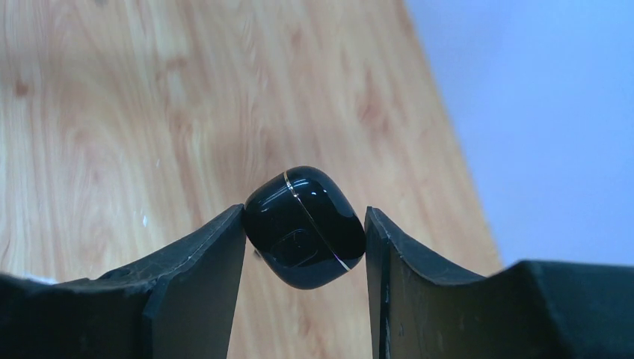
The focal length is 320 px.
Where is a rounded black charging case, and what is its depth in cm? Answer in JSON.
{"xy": [302, 226], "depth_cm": 13.1}
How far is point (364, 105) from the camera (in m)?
0.51
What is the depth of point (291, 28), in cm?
50.0
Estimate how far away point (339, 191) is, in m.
0.14
